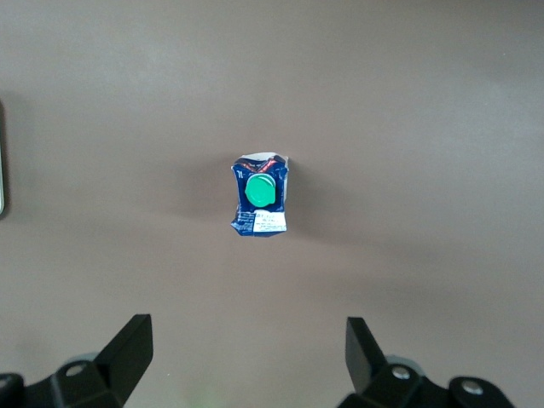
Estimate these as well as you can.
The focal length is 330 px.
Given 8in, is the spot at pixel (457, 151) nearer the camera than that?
no

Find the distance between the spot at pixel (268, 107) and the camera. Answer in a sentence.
Looking through the camera, the spot at pixel (268, 107) is about 20.1in away.

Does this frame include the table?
yes

